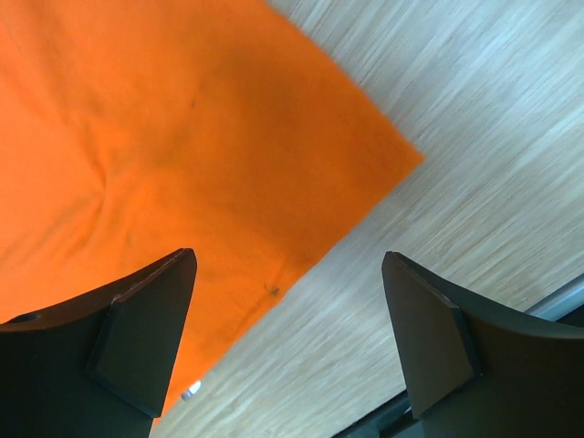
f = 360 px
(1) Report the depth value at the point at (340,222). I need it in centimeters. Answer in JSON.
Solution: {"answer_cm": 17.8}
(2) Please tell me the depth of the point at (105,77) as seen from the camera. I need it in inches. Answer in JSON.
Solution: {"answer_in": 6.8}
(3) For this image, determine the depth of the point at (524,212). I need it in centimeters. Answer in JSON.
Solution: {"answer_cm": 15.8}
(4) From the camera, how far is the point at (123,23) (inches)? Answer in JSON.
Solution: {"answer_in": 6.3}
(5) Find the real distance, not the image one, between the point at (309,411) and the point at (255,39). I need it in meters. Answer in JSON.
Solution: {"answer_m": 0.226}
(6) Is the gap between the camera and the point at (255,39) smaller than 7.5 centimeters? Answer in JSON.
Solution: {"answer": false}
